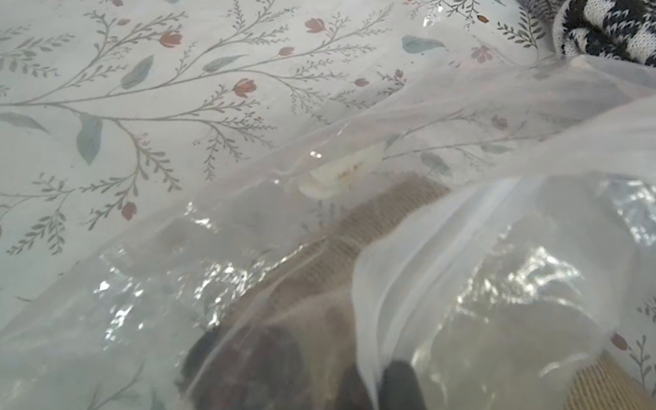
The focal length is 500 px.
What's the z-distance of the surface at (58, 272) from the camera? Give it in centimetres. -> 28.9 cm
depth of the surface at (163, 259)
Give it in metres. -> 0.286 m
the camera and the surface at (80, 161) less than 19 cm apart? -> no
